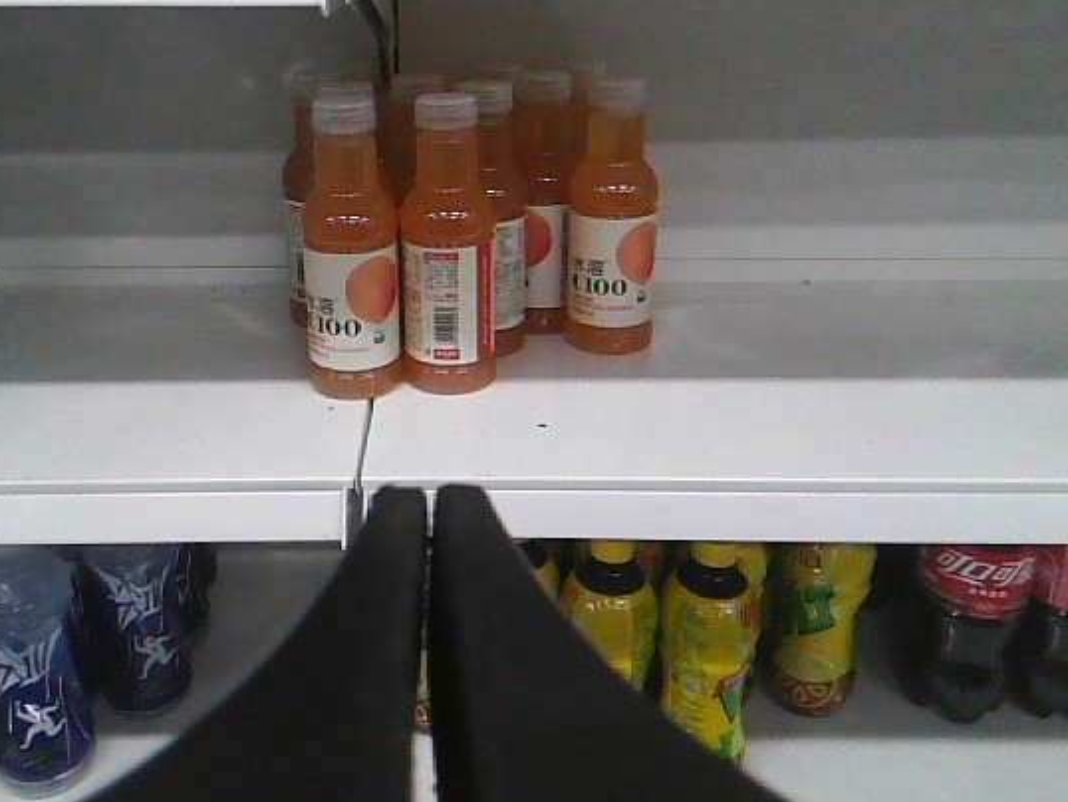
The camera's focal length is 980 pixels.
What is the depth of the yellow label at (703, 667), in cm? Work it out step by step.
Actual size ≈ 5.5 cm
Opposite edges: (663, 664), (746, 672)
Apparent size = √((746 − 663)² + (672 − 664)²) = 83 px
Depth = focal length × actual size / apparent size = 980 × 5.5 / 83 = 64.9 cm
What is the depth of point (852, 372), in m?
0.69
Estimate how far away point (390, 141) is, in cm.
65.4
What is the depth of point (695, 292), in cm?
84.3
